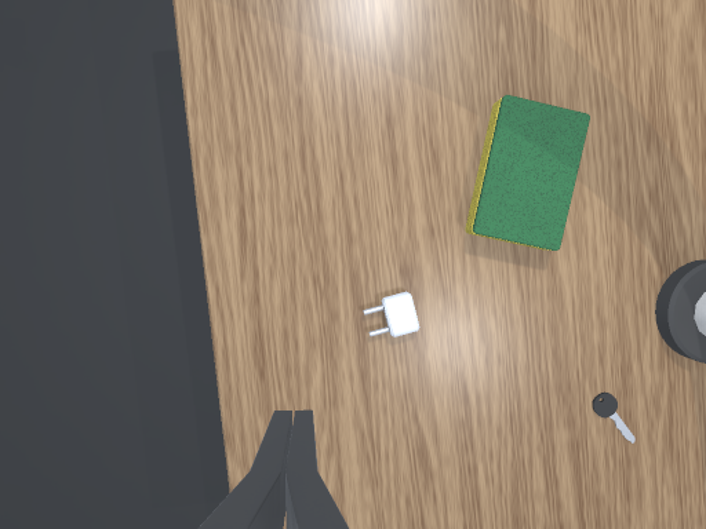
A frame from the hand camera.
[request] is the charger at [397, 314] closer than 800 millimeters to the camera
[reply] yes
[request] the depth at the sponge at [527, 172] in mm?
[reply] It's about 421 millimeters away.
[request] Which of the surface at [182, 211] and the key at [610, 411] is the camera farther from?
[reply] The surface at [182, 211] is further away.
[request] The surface at [162, 156] vs the surface at [603, 216], which is nearer the lens?
[reply] The surface at [603, 216] is nearer the lens.
[request] Checking: how far is the surface at [657, 255] from my camera right now in mm?
[reply] It's about 461 millimeters away.
